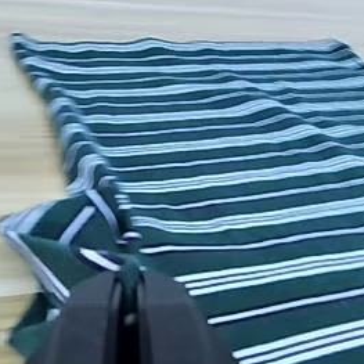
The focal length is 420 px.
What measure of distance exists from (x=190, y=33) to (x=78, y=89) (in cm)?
14.7

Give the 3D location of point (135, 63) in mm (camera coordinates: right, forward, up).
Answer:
(-36, 331, 86)

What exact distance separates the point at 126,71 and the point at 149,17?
11.6 centimetres

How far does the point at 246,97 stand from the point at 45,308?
0.733 ft

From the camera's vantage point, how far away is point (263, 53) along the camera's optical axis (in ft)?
1.303

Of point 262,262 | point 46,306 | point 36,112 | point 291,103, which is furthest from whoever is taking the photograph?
point 291,103

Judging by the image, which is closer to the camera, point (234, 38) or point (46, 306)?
point (46, 306)

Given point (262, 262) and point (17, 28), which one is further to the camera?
point (17, 28)

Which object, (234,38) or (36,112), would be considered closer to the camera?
(36,112)

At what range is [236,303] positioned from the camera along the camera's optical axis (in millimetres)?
161

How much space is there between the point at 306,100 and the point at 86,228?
0.226 meters

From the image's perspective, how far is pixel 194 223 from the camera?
0.637 ft

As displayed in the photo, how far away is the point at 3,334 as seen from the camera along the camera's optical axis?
0.137 metres

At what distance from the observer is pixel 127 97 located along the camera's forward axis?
287 millimetres

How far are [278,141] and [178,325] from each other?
0.224 meters

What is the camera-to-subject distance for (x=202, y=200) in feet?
0.700

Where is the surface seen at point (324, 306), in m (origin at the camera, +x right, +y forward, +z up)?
(0.055, 0.171, -0.049)

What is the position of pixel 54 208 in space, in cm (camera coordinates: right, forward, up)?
(-5.2, 16.7, -1.0)

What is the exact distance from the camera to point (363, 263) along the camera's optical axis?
0.198 m

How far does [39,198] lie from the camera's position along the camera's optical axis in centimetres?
19.8

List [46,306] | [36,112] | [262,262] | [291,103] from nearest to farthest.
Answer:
[46,306], [262,262], [36,112], [291,103]

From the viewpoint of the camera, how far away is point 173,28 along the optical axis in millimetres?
400

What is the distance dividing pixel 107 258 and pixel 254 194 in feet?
0.323
